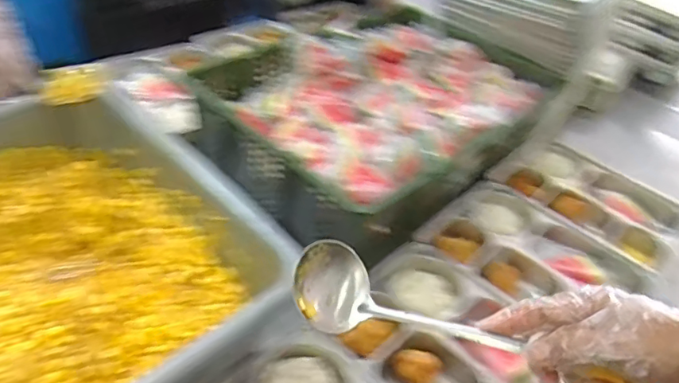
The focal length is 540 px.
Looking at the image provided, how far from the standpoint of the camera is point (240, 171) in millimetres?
753

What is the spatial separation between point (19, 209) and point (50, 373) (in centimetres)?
24.1

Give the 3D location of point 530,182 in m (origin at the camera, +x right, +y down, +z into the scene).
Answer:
(0.315, -0.015, 0.886)

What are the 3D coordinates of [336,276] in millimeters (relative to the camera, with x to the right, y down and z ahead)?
(-2, 71, 453)

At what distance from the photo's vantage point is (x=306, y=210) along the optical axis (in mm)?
751

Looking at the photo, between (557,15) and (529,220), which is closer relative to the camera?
(529,220)

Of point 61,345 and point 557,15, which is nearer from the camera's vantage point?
point 61,345

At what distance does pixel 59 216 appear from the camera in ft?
2.118

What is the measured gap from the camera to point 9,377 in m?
0.482

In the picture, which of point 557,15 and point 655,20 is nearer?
point 557,15

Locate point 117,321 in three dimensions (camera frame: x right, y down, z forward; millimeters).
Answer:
(-225, 131, 545)

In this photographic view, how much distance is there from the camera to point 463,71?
968mm

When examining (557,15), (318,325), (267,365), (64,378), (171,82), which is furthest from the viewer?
(171,82)

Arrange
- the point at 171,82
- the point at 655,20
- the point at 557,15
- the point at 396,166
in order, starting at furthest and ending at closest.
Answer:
the point at 655,20 → the point at 171,82 → the point at 557,15 → the point at 396,166

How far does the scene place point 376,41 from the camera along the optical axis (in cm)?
106.4

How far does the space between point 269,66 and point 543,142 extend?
51.9 centimetres

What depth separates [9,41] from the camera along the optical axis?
95.9 centimetres

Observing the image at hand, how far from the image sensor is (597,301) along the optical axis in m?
0.373

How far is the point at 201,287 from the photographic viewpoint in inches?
23.76

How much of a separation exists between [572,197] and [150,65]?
32.60 inches

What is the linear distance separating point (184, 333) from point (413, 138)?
1.281 ft

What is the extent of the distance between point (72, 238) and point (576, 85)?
3.245ft

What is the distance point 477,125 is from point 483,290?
0.845ft
